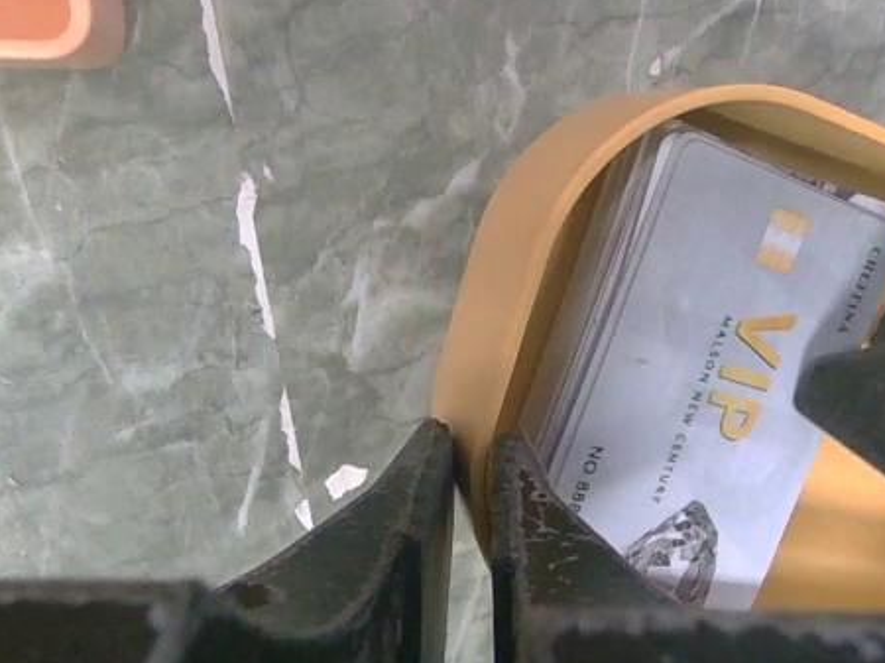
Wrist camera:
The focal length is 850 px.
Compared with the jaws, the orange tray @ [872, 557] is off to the right.
